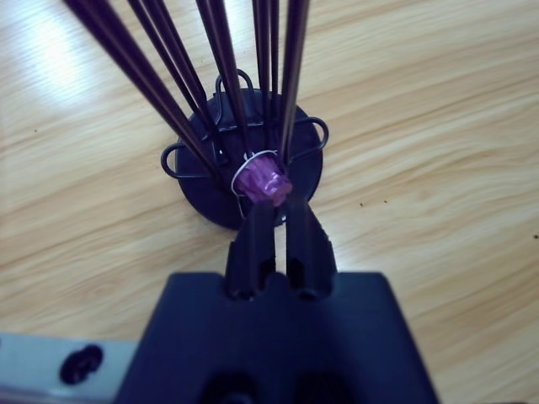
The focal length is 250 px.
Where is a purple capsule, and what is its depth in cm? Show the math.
Location: (262, 184)
Opposite edges: (238, 192), (282, 172)
Size in the image = √((282 - 238)² + (192 - 172)²) = 48 px
True size ≈ 3.0 cm
Depth = focal length × true size / size in the image = 250 × 3.0 / 48 = 15.6 cm
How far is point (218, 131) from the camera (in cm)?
18.2
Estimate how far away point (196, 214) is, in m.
0.190
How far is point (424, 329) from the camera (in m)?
0.184
